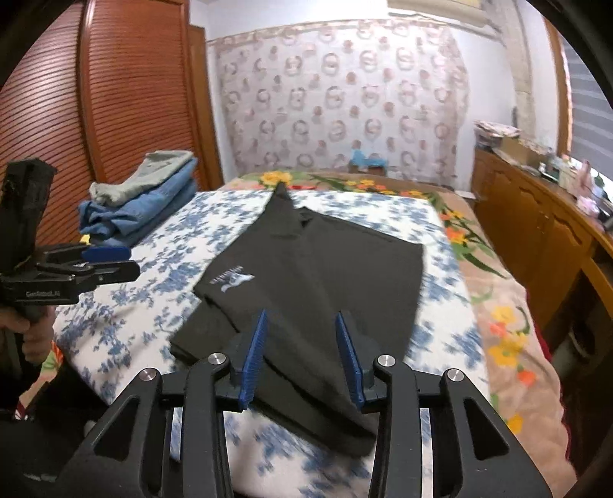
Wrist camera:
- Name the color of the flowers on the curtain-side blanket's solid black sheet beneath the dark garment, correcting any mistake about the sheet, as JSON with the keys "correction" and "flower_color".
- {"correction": "The sheet beneath the dark garment is not solid black; it is white with a floral pattern.", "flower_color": "blue"}
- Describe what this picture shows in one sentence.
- A gripper with blue-tipped fingers is in front of a bed where a dark garment is spread out and other folded clothes are stacked, in a room with a patterned curtain and wooden furniture.
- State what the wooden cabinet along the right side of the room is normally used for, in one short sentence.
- It is normally used for storing household items.
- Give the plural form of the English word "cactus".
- Cacti or cactuses
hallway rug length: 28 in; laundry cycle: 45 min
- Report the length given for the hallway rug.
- 28 in
- How much distance separates the camera from the pants seen at [318, 276]? (Unit: centimeters)
- 24.6 cm
